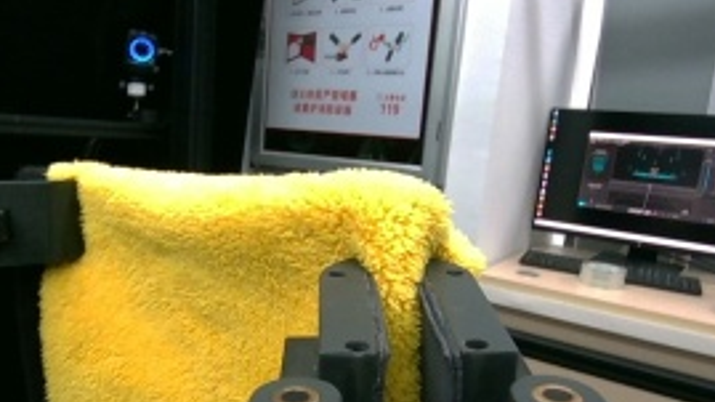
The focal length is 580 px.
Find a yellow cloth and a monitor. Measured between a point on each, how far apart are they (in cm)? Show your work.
Yellow cloth: pixel (174, 312), depth ≈ 15.3 cm
Monitor: pixel (663, 182), depth ≈ 153.6 cm
Gap in the image plane ≈ 94.1 cm
Depth gap = 153.6 − 15.3 = 138.3 cm
Total distance = √(gap in the image plane² + depth gap²) = √(94.1² + 138.3²) = 167.3 cm
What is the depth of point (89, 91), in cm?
139.9
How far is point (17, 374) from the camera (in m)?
1.631
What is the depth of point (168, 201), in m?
0.152
